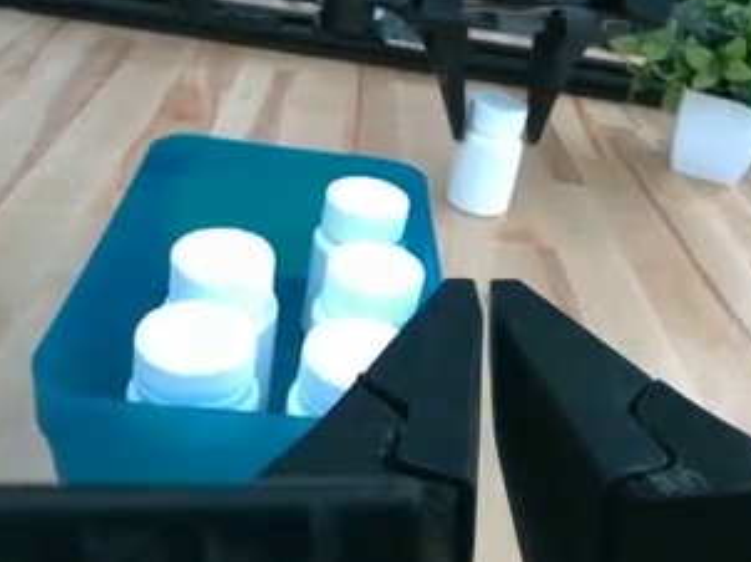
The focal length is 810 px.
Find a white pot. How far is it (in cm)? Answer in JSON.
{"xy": [722, 128], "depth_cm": 58.5}
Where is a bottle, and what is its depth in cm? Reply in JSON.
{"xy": [486, 167], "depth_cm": 48.9}
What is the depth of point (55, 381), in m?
0.244
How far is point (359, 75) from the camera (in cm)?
69.4
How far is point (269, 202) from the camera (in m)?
0.382
